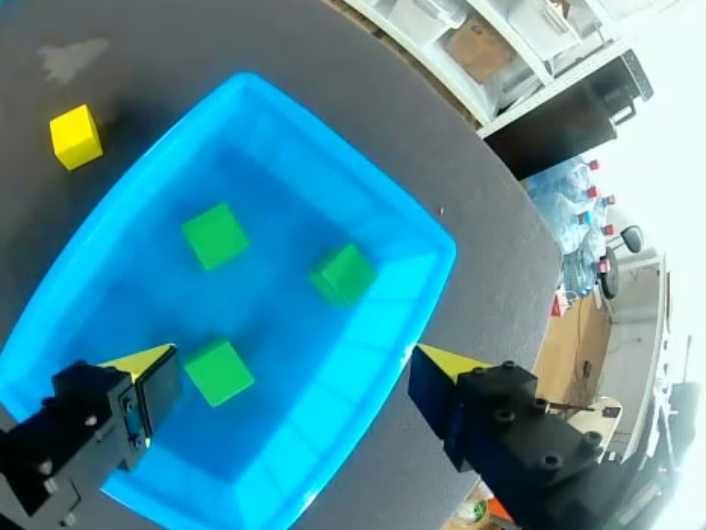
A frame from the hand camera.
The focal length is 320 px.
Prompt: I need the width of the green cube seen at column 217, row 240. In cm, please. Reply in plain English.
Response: The breadth of the green cube seen at column 217, row 240 is about 2.9 cm.

